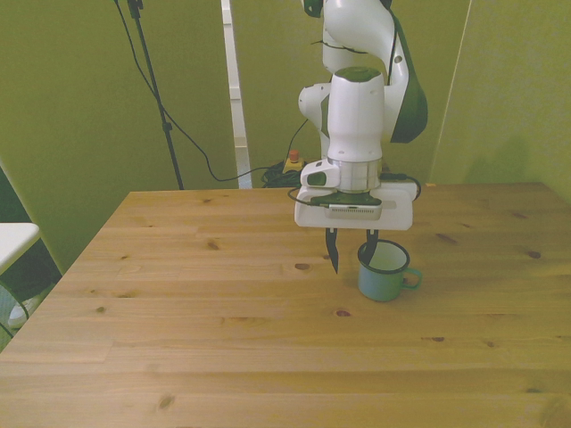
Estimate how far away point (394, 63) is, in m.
0.622
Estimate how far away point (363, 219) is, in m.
0.591
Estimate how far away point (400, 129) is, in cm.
58.5
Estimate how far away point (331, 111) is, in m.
0.525
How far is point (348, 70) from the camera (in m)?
0.514
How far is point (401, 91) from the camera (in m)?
0.581
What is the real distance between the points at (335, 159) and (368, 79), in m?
0.121
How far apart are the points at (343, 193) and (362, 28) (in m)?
0.322
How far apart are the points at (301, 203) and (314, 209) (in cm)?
2.5
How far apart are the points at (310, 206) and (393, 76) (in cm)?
27.9
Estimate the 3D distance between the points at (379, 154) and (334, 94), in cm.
11.6
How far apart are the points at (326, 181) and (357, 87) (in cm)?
14.6
